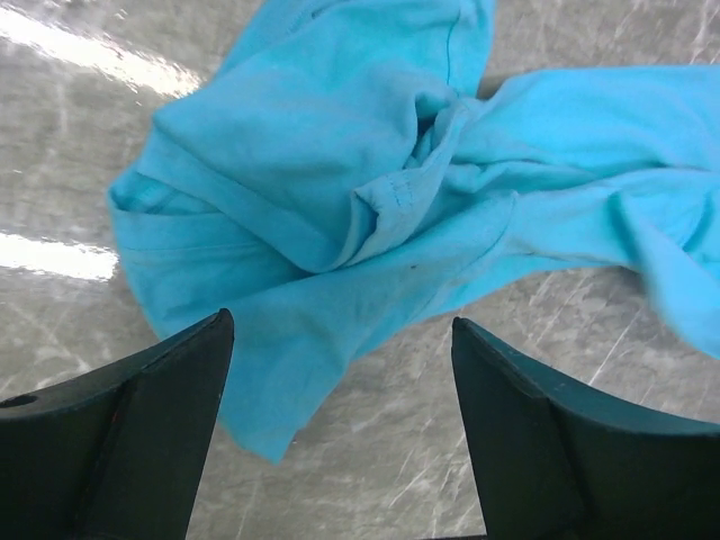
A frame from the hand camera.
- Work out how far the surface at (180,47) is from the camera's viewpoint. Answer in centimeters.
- 19 cm.
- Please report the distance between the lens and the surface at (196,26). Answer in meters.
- 0.20 m.
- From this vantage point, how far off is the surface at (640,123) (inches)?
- 12 in.
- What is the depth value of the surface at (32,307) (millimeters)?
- 200 mm.
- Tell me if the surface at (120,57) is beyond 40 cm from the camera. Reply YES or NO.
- NO.
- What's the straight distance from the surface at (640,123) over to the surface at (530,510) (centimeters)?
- 32 cm.
